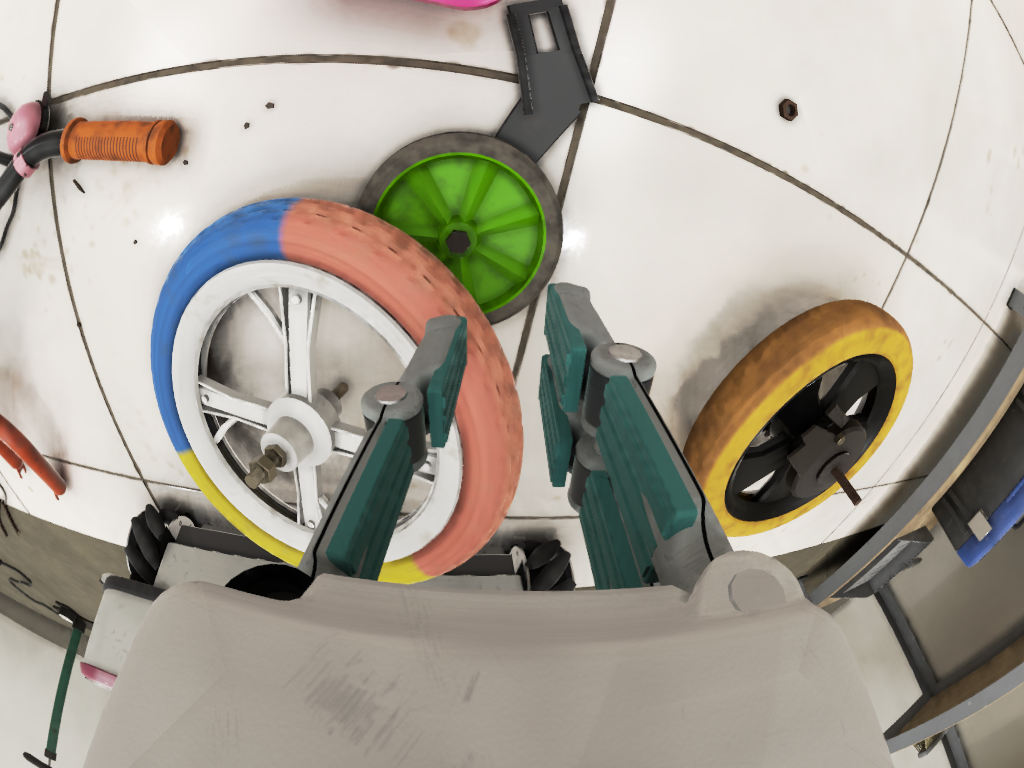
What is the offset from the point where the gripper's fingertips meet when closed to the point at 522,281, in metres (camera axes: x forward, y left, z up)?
(0.131, -0.009, 0.059)

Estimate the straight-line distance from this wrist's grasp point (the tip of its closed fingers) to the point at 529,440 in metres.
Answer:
0.256

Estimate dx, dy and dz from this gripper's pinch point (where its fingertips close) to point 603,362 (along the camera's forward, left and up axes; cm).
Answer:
(-4.3, -2.2, -0.1)

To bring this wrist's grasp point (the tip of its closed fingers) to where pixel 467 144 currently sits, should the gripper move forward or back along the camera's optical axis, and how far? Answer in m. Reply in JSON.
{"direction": "forward", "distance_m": 0.071}

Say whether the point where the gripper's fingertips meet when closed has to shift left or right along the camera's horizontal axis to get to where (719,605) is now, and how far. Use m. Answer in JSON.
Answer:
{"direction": "right", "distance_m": 0.025}

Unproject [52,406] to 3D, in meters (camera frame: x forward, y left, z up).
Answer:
(0.269, 0.509, -0.025)

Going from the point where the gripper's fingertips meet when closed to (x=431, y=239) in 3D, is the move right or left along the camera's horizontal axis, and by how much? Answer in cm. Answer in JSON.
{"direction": "left", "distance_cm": 4.5}

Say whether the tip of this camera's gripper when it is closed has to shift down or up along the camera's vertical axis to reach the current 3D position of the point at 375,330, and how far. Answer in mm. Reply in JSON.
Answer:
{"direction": "up", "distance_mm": 23}

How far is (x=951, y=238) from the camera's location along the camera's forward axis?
11.61 inches

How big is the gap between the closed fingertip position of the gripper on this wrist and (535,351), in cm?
19.4

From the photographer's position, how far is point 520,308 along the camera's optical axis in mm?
268

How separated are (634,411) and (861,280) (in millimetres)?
429

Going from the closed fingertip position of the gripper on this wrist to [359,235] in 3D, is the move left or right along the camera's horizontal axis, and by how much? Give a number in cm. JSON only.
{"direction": "left", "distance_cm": 7.1}

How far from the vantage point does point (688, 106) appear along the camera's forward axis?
219mm

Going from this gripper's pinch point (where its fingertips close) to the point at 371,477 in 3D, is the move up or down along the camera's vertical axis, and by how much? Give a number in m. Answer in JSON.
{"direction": "down", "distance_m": 0.022}

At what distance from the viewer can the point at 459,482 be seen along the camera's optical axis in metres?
0.240

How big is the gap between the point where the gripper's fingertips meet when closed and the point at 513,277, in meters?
0.143

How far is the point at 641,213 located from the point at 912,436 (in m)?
0.760

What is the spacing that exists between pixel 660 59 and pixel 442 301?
20.7 cm

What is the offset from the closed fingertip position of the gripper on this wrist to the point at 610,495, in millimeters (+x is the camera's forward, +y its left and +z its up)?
(-40, -24, -30)
